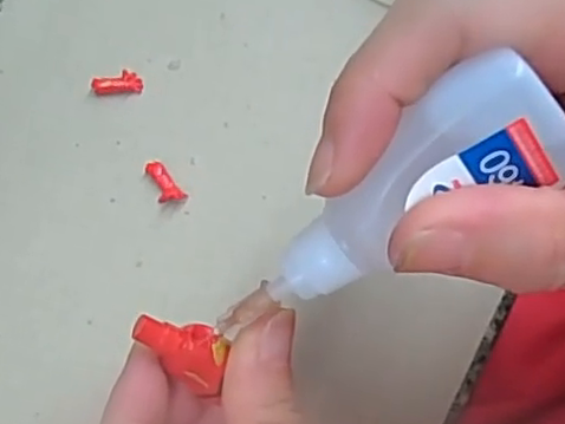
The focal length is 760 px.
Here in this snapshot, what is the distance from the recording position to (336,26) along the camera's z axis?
36.2 centimetres

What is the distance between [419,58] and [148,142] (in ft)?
0.675

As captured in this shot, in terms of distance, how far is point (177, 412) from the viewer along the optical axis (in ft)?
0.653

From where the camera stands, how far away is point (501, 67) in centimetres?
15.1

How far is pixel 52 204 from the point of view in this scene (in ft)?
1.053

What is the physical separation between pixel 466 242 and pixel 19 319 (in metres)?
0.208

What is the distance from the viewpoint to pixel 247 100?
0.349 m

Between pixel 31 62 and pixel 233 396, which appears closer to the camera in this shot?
pixel 233 396

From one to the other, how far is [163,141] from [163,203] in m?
0.032

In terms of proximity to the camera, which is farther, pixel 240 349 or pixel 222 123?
pixel 222 123

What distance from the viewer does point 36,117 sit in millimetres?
338

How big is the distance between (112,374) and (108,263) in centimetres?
4.7

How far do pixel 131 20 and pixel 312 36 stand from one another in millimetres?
87

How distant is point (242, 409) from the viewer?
18.0 cm

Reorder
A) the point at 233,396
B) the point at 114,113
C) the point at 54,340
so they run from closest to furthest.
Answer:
the point at 233,396 → the point at 54,340 → the point at 114,113

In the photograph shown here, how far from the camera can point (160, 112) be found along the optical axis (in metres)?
0.345

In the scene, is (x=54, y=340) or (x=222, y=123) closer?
(x=54, y=340)

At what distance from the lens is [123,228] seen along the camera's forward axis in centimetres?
31.8

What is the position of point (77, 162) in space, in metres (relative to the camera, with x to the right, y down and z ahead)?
(-0.091, -0.022, 0.330)

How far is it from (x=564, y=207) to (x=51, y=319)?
0.213 meters

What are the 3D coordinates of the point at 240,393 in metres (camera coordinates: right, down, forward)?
(-0.010, 0.043, 0.181)

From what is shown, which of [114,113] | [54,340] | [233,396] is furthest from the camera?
[114,113]

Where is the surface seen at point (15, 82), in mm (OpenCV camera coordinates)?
(-125, -61, 344)
